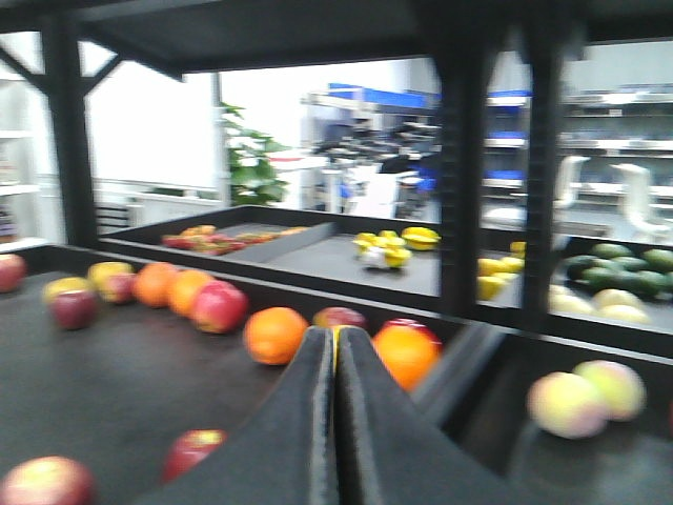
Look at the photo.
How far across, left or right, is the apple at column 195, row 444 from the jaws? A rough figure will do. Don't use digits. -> left by five inches
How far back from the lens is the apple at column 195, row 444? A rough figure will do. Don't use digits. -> twenty inches
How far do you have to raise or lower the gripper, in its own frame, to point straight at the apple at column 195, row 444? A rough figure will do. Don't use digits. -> down by eleven inches
